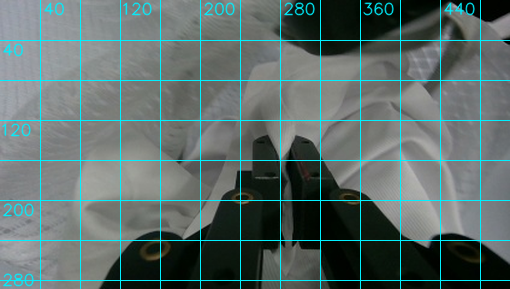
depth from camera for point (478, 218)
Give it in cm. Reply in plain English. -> It's about 20.1 centimeters away.
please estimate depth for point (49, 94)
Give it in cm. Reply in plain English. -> Point (49, 94) sits about 15.0 centimeters away.
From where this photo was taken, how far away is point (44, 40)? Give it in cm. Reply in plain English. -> Estimated at 16.7 centimeters.
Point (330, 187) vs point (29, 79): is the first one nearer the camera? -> Yes
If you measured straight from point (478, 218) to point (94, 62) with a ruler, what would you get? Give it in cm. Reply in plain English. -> Roughly 30.0 centimeters.
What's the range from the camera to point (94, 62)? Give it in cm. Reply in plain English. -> 16.5 centimeters.
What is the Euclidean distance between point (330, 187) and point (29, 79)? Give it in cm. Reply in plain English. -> Roughly 18.4 centimeters.
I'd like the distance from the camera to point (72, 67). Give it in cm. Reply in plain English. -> I'd say 16.4 centimeters.
